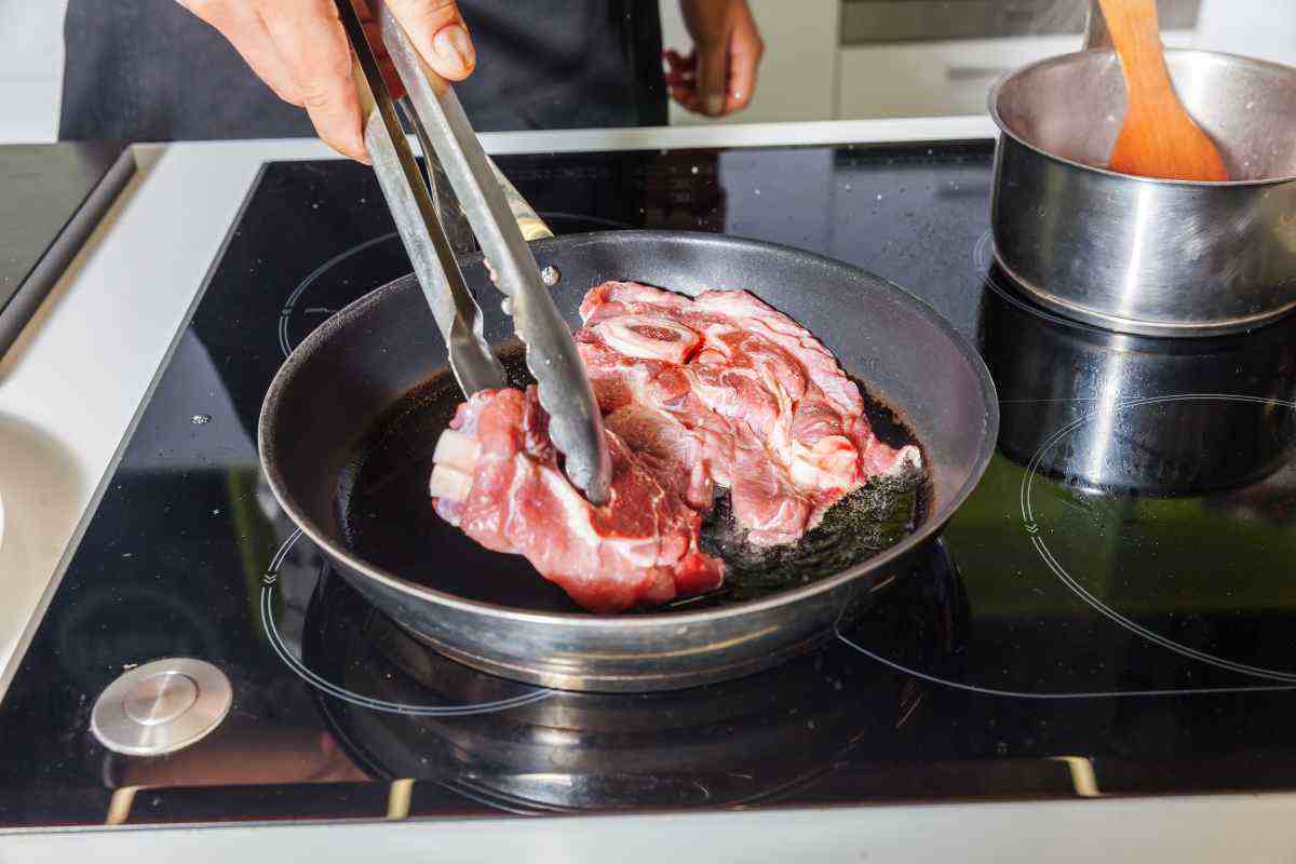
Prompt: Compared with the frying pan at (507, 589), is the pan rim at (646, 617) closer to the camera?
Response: yes

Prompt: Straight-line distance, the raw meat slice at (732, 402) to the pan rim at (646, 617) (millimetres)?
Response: That's roughly 174 millimetres.

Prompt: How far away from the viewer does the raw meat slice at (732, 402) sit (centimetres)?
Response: 74.5 centimetres, roughly.

